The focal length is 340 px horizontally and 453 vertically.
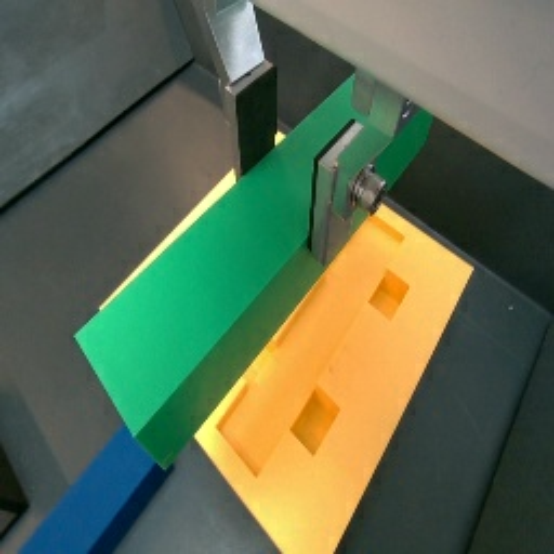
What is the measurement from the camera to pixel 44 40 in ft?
1.424

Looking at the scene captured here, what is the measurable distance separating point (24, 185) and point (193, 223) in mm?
408

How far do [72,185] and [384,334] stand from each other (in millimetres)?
402

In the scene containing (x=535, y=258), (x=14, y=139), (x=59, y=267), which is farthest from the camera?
(x=14, y=139)

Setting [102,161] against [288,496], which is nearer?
[288,496]

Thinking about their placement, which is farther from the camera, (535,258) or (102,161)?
(102,161)

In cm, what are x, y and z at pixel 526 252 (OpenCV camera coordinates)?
(24.1, -1.7, 31.5)

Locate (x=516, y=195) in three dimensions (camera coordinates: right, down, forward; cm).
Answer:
(21.8, -5.4, 29.8)

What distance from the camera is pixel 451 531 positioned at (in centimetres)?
25.5

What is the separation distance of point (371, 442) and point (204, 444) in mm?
116

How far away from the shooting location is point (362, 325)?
0.270 metres

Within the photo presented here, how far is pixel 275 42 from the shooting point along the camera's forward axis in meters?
0.395

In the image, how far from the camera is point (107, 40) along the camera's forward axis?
1.542ft

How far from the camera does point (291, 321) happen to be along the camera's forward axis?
0.280 m

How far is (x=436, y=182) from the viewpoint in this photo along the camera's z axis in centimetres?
34.5

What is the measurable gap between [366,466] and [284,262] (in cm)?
15.4

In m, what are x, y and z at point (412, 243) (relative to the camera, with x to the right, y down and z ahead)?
(0.127, -0.022, 0.303)

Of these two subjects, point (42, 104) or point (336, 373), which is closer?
point (336, 373)

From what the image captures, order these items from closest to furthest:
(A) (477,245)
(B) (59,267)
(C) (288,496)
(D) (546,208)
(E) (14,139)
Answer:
(C) (288,496) → (D) (546,208) → (A) (477,245) → (B) (59,267) → (E) (14,139)

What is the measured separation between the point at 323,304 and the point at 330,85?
0.196m

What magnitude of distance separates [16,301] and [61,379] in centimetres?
9.9

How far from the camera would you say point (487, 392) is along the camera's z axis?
29.8 centimetres

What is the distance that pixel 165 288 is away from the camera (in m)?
0.119
